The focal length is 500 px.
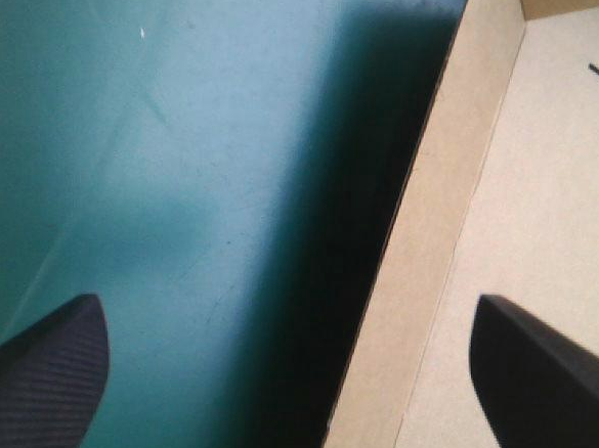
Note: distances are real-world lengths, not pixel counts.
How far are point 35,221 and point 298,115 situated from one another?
12.3 centimetres

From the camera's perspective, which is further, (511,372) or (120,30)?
(120,30)

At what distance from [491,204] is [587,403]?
23.1cm

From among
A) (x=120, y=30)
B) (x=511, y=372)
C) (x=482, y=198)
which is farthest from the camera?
(x=482, y=198)

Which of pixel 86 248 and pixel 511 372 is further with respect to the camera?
pixel 86 248

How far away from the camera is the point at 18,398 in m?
0.08

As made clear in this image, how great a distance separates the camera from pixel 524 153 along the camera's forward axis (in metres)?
0.30

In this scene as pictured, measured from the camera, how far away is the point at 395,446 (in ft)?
0.94

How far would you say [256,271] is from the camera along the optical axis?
0.24 m

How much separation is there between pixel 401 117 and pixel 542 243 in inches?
4.97

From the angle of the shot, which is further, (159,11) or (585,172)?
(585,172)

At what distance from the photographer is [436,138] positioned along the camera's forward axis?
22.6 cm

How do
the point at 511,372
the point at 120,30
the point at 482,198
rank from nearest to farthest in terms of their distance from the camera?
the point at 511,372
the point at 120,30
the point at 482,198

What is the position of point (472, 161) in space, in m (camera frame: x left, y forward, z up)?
(-0.095, 0.280, 0.035)

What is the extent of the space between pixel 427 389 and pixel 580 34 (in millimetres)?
232

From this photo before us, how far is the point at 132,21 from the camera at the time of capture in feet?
0.68

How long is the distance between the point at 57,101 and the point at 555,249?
290 mm

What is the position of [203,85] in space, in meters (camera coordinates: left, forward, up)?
(0.043, 0.222, 0.062)

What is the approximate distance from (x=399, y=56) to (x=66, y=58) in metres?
0.16

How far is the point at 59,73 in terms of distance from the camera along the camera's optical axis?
0.650 ft

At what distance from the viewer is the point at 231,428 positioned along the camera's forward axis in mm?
242

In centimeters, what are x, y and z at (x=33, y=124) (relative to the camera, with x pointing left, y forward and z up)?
(10.4, 19.6, 3.9)

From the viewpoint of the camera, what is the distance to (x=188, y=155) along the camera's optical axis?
222mm
